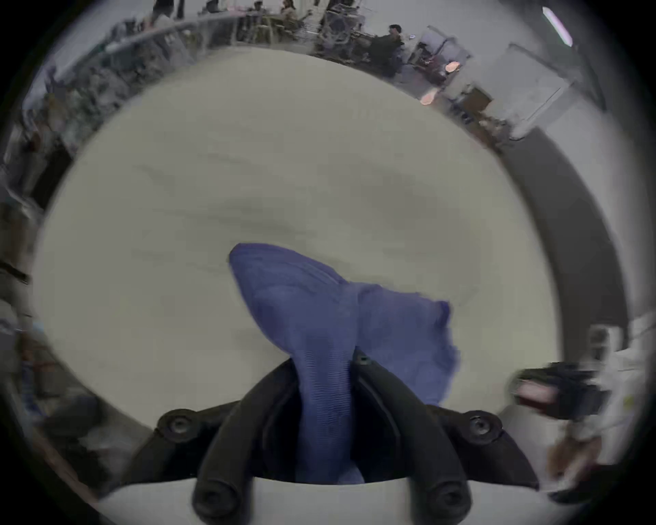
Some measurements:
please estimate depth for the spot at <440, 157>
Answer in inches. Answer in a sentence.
The estimated depth of the spot at <440, 157> from the camera is 20.4 inches.
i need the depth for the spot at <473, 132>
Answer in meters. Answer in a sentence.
The spot at <473, 132> is at a depth of 2.973 meters.
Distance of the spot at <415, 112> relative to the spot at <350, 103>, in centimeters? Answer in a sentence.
The spot at <350, 103> and the spot at <415, 112> sit about 41.2 centimeters from each other.
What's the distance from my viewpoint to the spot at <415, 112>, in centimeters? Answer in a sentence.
Measured from the camera, the spot at <415, 112> is 65.1 centimeters away.
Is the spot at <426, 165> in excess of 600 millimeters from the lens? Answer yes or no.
no
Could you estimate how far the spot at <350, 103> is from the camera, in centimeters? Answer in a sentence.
Seen from the camera, the spot at <350, 103> lies at a depth of 47.5 centimeters.
